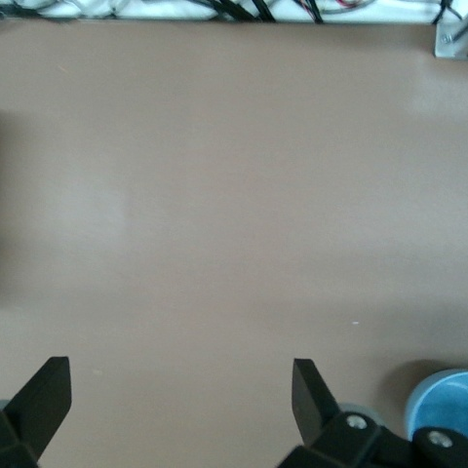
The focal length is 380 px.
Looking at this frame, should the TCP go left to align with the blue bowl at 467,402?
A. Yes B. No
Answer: B. No
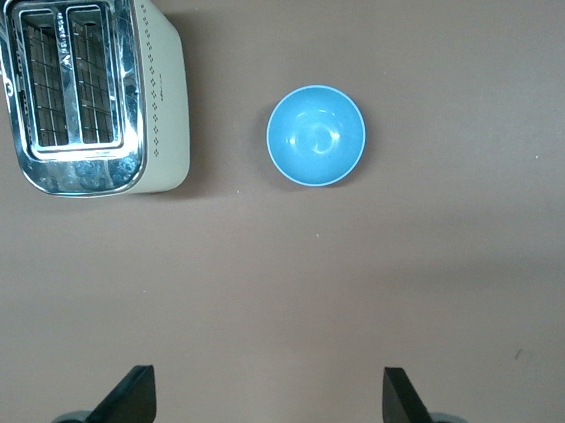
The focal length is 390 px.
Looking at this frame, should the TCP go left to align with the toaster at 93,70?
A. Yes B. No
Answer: A. Yes
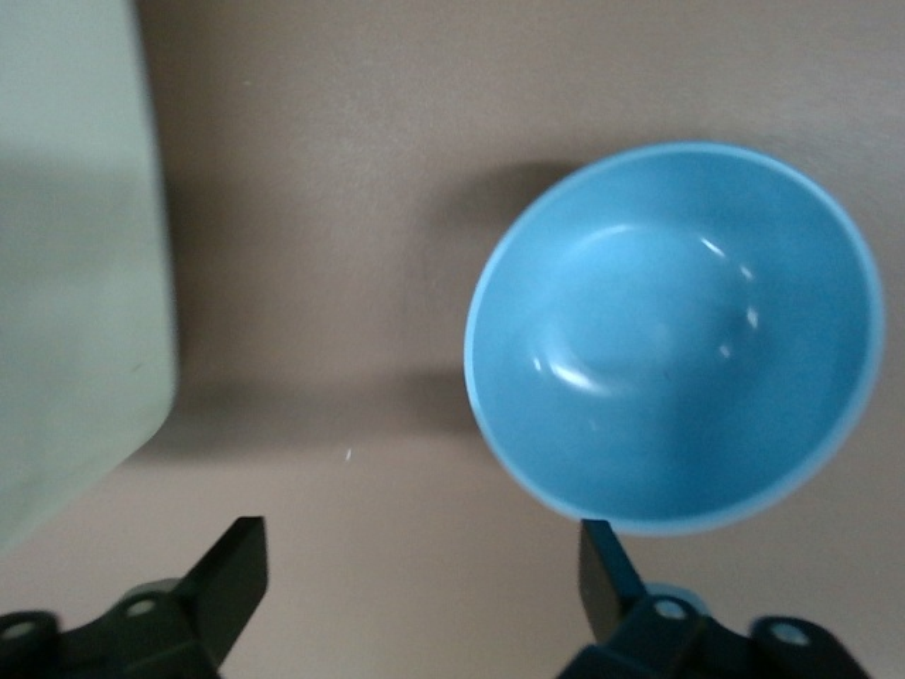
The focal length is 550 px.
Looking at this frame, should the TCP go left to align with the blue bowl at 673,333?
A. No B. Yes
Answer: A. No
